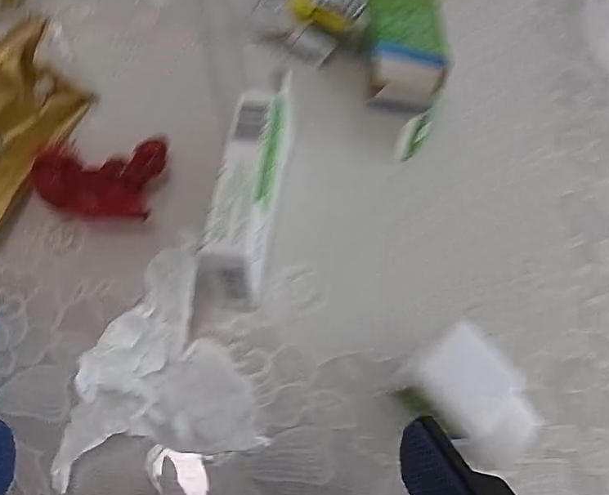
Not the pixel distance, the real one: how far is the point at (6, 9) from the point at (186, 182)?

Around 25 cm

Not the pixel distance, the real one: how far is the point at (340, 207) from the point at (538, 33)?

Around 28 cm

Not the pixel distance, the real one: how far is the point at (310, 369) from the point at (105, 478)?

Around 12 cm

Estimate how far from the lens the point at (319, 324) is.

Around 26 cm

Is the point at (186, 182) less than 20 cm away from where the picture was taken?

No

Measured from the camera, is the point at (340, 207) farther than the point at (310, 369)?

Yes

